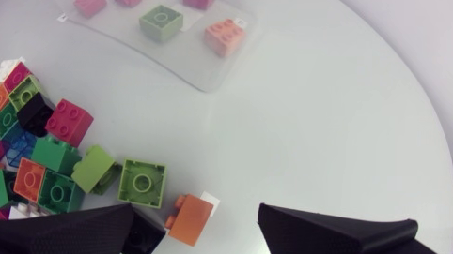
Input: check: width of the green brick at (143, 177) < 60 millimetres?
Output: Yes.
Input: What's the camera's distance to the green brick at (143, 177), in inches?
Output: 5.9 inches.
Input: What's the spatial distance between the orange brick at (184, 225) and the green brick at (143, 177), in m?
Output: 0.046 metres.
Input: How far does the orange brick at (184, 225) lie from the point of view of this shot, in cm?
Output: 13.2 centimetres.
